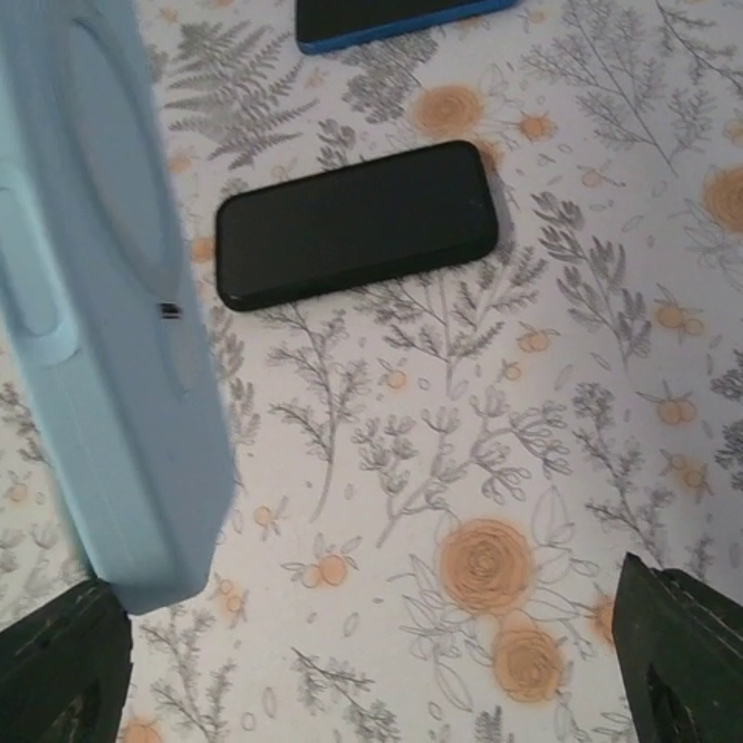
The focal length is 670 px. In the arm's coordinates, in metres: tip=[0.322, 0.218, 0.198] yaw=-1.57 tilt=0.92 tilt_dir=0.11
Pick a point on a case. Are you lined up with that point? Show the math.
Case: at (34, 62)
Where the gripper would land if it went straight down: (460, 675)
Error right in the image ~ -0.040 m
Error up in the image ~ 0.064 m
Image right, in the arm's axes = (cos(yaw), sin(yaw)) = (cos(-1.57), sin(-1.57)) = (0.001, -1.000)
Image up, in the arm's axes = (-sin(yaw), cos(yaw)) = (1.000, 0.001)
Move = error right * image right + error up * image up = -0.040 * (0.001, -1.000) + 0.064 * (1.000, 0.001) = (0.064, 0.040) m
Goal = tip + move = (0.322, 0.218) + (0.064, 0.040) = (0.386, 0.258) m
Distance to move = sqrt(0.064**2 + 0.040**2) = 0.075 m
Lined up (within 0.02 m)? 0.075 >= 0.02, so no
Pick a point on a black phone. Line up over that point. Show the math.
Black phone: at (390, 217)
Where the gripper would land if it went straight down: (460, 675)
Error right in the image ~ -0.025 m
Error up in the image ~ 0.220 m
Image right, in the arm's axes = (cos(yaw), sin(yaw)) = (cos(-1.57), sin(-1.57)) = (0.001, -1.000)
Image up, in the arm's axes = (-sin(yaw), cos(yaw)) = (1.000, 0.001)
Move = error right * image right + error up * image up = -0.025 * (0.001, -1.000) + 0.220 * (1.000, 0.001) = (0.220, 0.025) m
Goal = tip + move = (0.322, 0.218) + (0.220, 0.025) = (0.542, 0.243) m
Distance to move = sqrt(0.220**2 + 0.025**2) = 0.221 m
Lined up before the move (within 0.02 m)? 0.221 >= 0.02, so no
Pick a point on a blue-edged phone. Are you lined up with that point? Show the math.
Blue-edged phone: at (327, 31)
Where the gripper would land if it went straight down: (460, 675)
Error right in the image ~ -0.066 m
Error up in the image ~ 0.380 m
Image right, in the arm's axes = (cos(yaw), sin(yaw)) = (cos(-1.57), sin(-1.57)) = (0.001, -1.000)
Image up, in the arm's axes = (-sin(yaw), cos(yaw)) = (1.000, 0.001)
Move = error right * image right + error up * image up = -0.066 * (0.001, -1.000) + 0.380 * (1.000, 0.001) = (0.380, 0.066) m
Goal = tip + move = (0.322, 0.218) + (0.380, 0.066) = (0.702, 0.284) m
Distance to move = sqrt(0.380**2 + 0.066**2) = 0.386 m
Lined up (within 0.02 m)? 0.386 >= 0.02, so no
